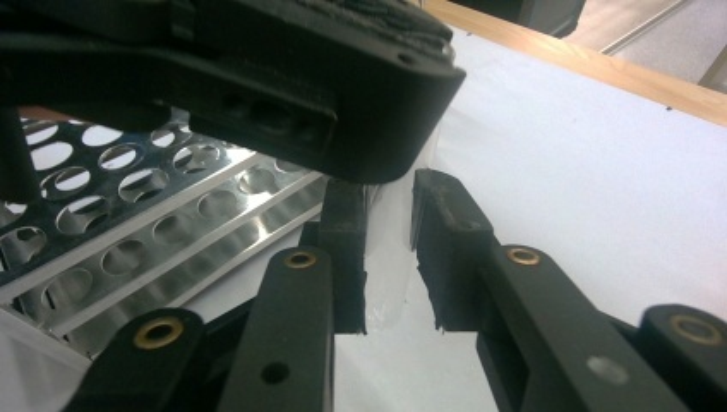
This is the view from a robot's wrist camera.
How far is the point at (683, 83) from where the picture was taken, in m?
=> Approx. 0.366m
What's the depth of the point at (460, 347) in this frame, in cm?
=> Approx. 17.9cm
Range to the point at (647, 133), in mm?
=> Approx. 284mm
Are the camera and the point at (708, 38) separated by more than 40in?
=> Yes
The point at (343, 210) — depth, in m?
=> Approx. 0.083m
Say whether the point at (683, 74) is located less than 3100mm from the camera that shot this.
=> Yes
